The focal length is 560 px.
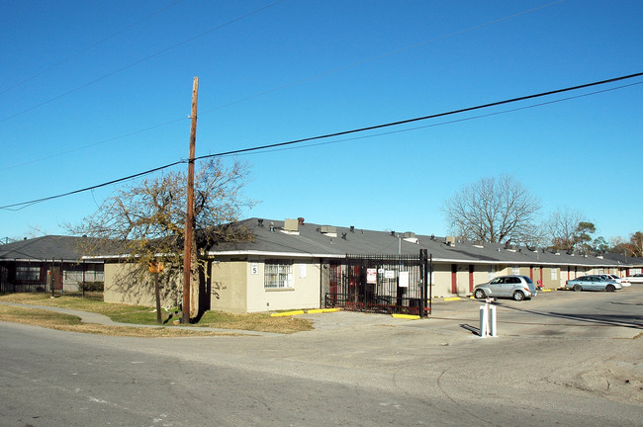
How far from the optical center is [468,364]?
39.5 ft

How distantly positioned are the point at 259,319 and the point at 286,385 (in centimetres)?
1227

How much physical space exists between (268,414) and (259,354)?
20.5 feet

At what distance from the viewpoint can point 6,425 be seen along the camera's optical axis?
645cm

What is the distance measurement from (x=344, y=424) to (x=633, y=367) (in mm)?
8002

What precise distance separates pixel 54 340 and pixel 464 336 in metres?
11.7

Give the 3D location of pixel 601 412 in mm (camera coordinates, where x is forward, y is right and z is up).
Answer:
(7855, 3934, -2796)

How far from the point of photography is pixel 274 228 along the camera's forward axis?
29.1 meters

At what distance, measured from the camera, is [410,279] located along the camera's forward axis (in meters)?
24.6

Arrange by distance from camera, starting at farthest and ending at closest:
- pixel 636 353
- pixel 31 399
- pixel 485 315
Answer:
pixel 485 315 → pixel 636 353 → pixel 31 399

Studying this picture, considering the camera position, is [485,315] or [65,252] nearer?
[485,315]

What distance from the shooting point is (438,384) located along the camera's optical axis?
9750 millimetres

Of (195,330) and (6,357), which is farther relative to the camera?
(195,330)

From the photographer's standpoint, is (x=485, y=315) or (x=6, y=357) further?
(x=485, y=315)

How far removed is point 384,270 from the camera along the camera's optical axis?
2553 cm

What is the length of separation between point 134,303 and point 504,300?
71.5 ft

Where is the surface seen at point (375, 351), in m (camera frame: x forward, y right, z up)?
(14.13, 1.36, -3.48)

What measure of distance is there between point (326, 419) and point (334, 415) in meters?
0.24

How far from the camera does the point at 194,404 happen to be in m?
7.56

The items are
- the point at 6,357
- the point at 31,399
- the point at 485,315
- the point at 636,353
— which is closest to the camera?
the point at 31,399

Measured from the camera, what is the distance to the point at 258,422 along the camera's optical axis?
22.1ft

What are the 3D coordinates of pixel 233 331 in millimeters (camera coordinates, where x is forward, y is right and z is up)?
(18406, -2877, -3885)

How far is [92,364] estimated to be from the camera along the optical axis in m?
10.8
